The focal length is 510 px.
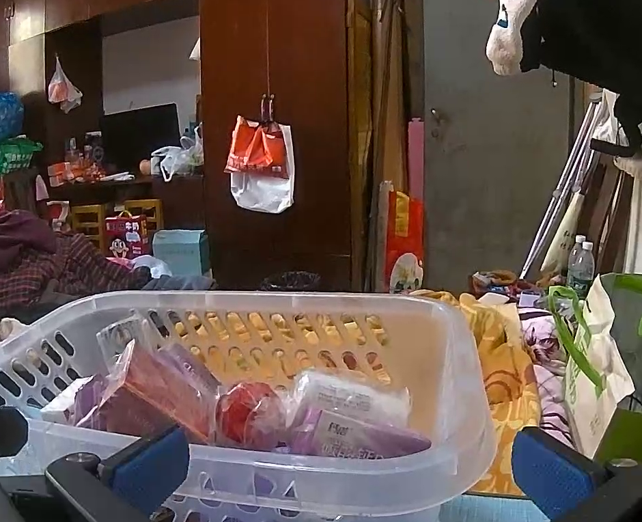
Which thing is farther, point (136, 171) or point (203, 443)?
point (136, 171)

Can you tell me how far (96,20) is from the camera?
270.8 cm

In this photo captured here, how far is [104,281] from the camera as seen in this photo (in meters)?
1.574

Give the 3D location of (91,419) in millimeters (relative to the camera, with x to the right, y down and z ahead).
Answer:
(-115, 76, 227)

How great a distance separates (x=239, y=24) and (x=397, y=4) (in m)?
0.879

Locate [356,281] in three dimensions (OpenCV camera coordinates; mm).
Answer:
(177, 101, 2575)

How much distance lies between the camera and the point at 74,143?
308.2cm

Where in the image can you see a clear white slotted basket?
(448, 399)

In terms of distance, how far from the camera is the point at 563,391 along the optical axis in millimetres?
872

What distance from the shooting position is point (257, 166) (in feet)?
8.053

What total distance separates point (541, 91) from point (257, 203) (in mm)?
1569

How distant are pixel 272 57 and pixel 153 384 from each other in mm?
2396

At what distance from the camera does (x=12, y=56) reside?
2.860 m

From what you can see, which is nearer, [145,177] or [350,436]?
[350,436]

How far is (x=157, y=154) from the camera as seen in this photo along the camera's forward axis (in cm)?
280.6

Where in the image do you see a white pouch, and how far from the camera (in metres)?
(352,392), 0.298 metres

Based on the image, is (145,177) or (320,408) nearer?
(320,408)

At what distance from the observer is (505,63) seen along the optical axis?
41.71 inches

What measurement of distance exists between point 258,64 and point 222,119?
339mm
